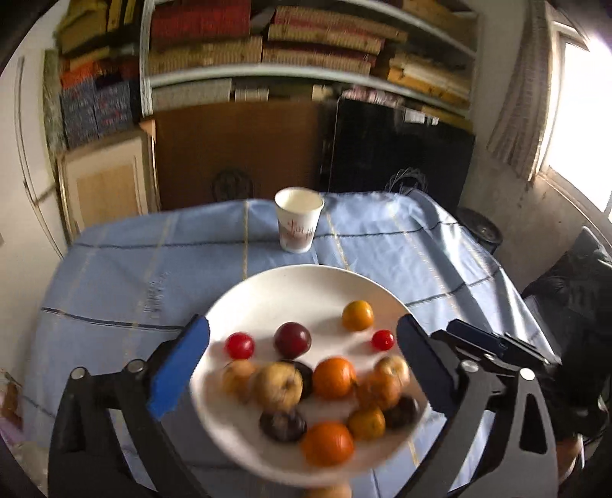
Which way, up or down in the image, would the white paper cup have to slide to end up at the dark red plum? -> down
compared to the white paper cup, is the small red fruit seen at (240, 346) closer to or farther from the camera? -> closer
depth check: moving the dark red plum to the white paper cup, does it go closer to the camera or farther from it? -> farther
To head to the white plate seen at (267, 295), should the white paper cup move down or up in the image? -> down
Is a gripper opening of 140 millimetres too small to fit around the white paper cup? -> no
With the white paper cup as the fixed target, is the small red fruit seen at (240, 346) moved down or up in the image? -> up
